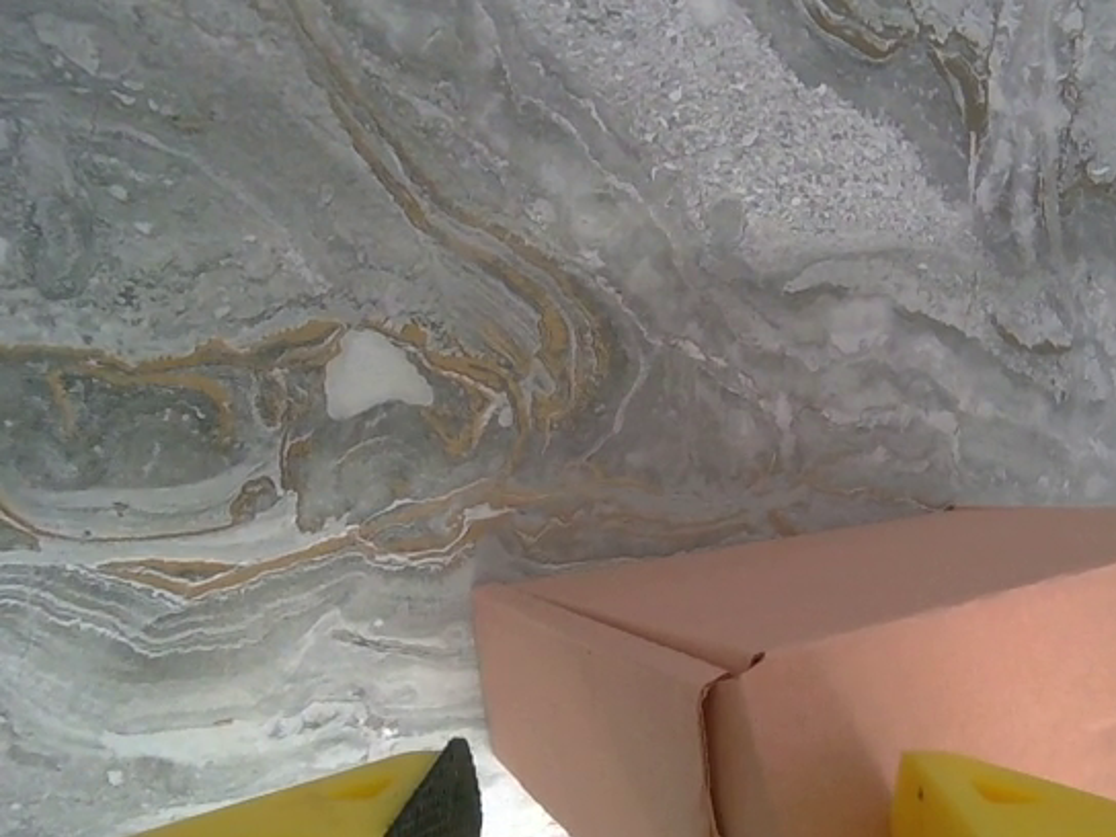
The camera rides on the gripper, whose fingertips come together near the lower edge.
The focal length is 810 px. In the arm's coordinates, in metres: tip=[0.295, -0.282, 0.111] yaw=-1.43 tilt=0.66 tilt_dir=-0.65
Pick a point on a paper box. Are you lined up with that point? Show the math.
Paper box: pixel (708, 712)
Where the gripper would land, going straight down: (677, 796)
Gap right in the image ≈ 0.001 m
Gap up in the image ≈ 0.010 m
Image right, in the arm's axes = (cos(yaw), sin(yaw)) = (cos(-1.43), sin(-1.43)) = (0.140, -0.990)
Image up, in the arm's axes = (-sin(yaw), cos(yaw)) = (0.990, 0.140)
Move = gap right × image right + gap up × image up = 0.001 × (0.140, -0.990) + 0.010 × (0.990, 0.140) = (0.010, 0.000) m
Target = tip + move = (0.295, -0.282) + (0.010, 0.000) = (0.305, -0.282) m
Distance to move = √(0.010² + 0.000²) = 0.010 m
Lined up (within 0.02 m)? 0.010 < 0.02, so yes
